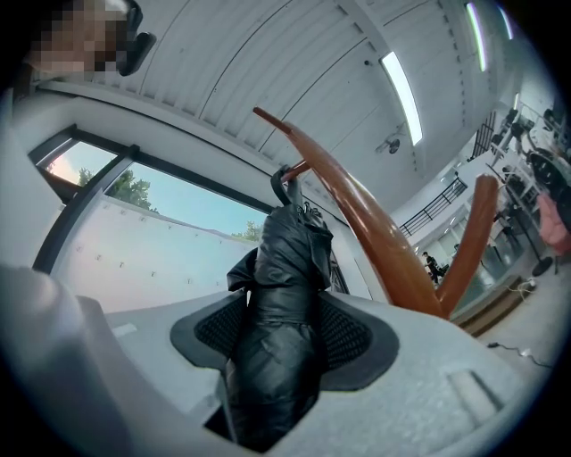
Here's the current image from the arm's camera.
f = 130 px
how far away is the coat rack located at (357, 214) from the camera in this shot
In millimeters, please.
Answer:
~103 millimetres
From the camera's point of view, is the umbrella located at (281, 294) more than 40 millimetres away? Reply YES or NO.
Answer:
YES
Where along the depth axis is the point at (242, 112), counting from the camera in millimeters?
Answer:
~1069 millimetres
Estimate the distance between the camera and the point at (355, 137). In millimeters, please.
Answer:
~1415 millimetres
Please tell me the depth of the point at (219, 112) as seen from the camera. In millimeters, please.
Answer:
~1009 millimetres
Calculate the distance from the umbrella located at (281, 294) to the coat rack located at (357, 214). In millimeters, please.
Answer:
~87 millimetres
